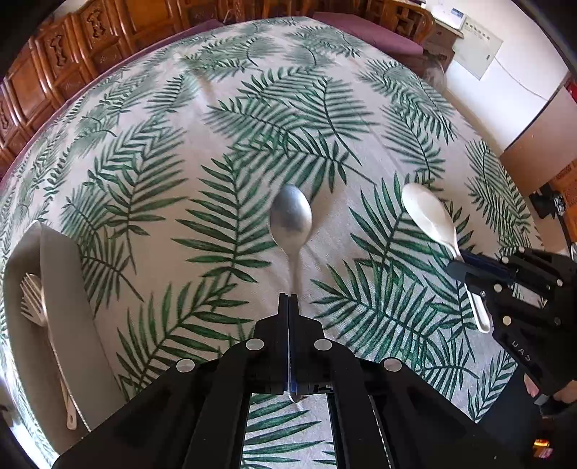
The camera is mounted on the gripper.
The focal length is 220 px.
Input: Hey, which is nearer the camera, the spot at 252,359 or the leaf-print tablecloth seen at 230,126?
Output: The spot at 252,359.
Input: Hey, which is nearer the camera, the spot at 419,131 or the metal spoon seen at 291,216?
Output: The metal spoon seen at 291,216.
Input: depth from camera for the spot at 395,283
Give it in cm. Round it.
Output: 15 cm.
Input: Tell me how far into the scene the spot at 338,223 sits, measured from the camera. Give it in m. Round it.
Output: 0.16 m.
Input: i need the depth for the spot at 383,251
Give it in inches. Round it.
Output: 6 in.
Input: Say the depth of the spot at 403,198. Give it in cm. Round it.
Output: 17 cm.
